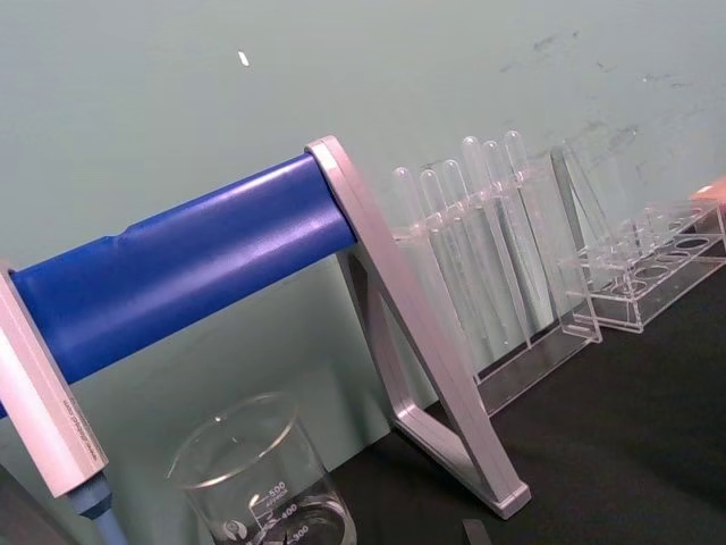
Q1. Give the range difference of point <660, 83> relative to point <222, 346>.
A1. 20.3cm

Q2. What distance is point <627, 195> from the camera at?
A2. 63.9cm

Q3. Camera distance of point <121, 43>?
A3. 40.2cm

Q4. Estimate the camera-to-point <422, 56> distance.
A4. 50.7cm

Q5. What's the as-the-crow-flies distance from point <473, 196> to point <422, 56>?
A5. 17.1cm

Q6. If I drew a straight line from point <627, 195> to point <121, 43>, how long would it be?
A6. 65.3cm

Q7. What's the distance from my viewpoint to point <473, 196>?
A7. 51.3cm

